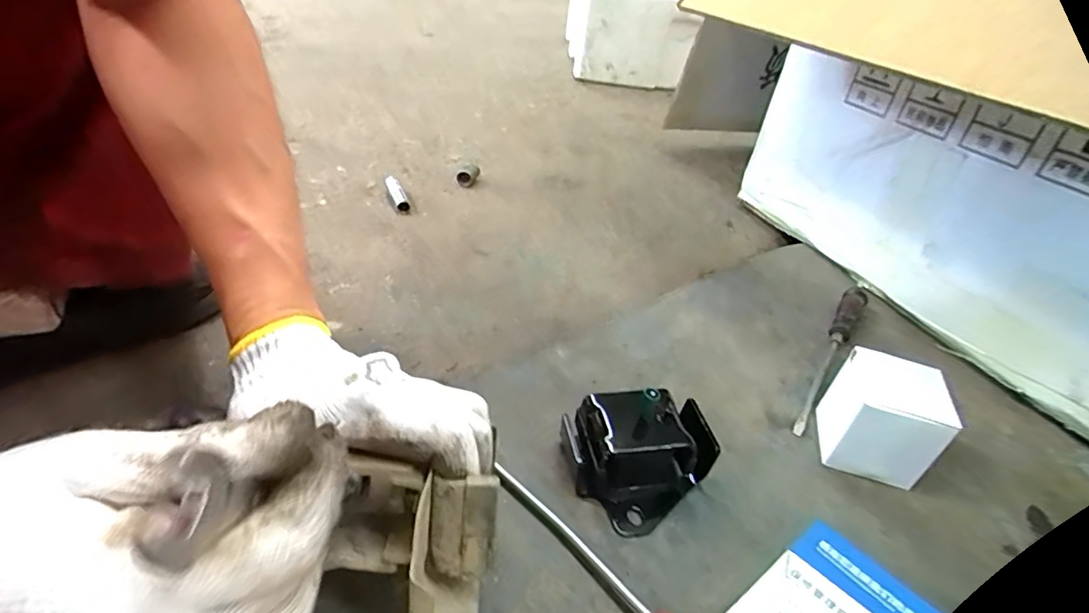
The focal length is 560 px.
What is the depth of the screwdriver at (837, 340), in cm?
55.6
